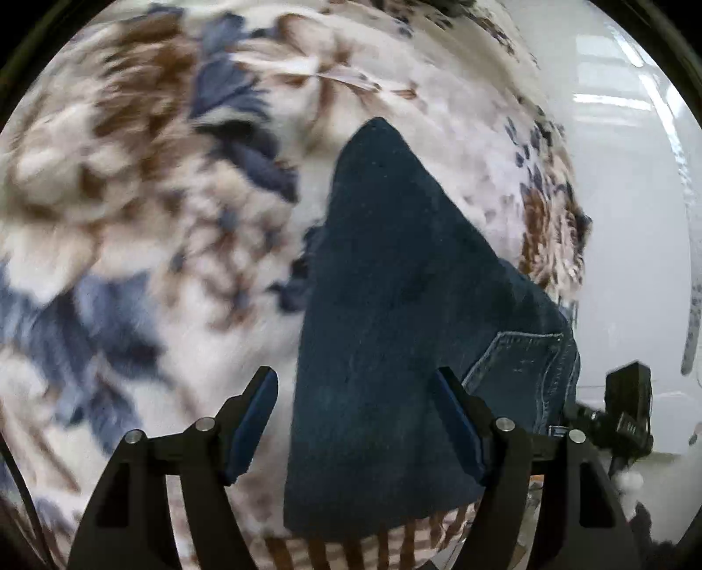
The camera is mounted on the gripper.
Give a pixel on the floral blanket, and its distance along the optical axis in mm. (145,211), 97 mm
Checking: how far is the dark blue jeans at (395,333) from my camera right now? Around 150 mm.
